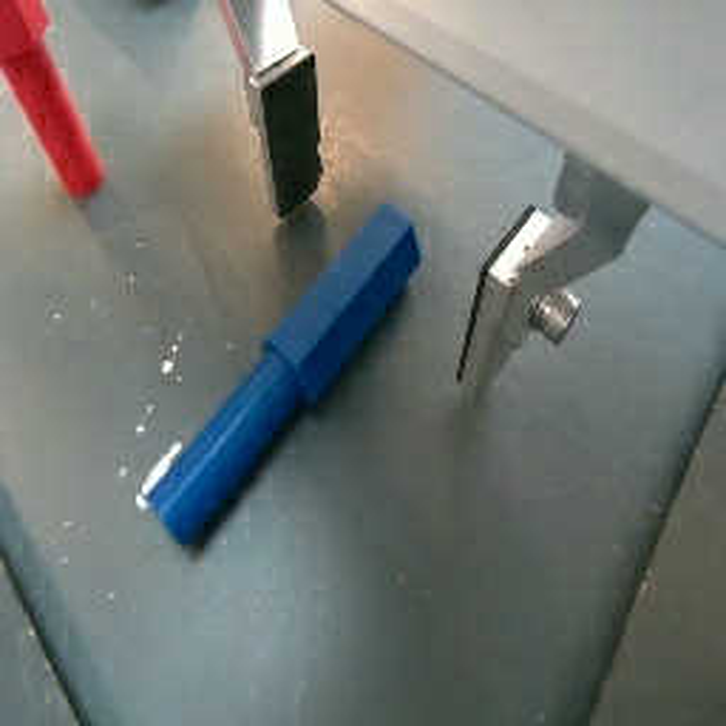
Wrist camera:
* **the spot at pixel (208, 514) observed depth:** 0.118m
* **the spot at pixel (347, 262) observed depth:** 0.138m
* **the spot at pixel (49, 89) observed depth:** 0.147m
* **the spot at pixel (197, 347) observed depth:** 0.148m
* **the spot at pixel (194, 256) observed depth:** 0.163m
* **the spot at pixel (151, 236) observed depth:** 0.167m
